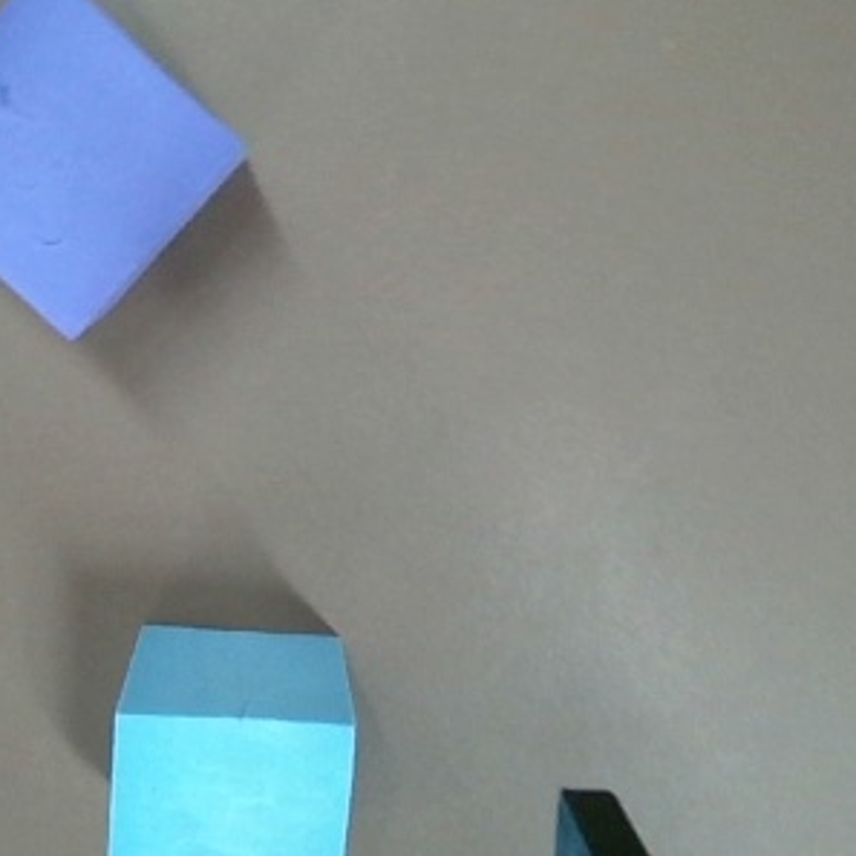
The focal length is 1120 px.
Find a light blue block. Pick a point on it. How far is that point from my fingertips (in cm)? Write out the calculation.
Where the fingertips would meet: at (227, 852), depth ≈ 16.4 cm
Light blue block: at (232, 773), depth ≈ 27.9 cm
Forward = object depth - fingertip depth = 27.9 - 16.4 = 11.5 cm
Right of the fingertips ≈ -0.6 cm
Down from the fingertips ≈ 2.4 cm
Straight-line distance = √(forward² + right² + down²) = √(11.5² + (-0.6)² + 2.4²) = 11.8 cm
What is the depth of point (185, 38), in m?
0.30
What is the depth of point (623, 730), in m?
0.34
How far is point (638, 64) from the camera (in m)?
0.31
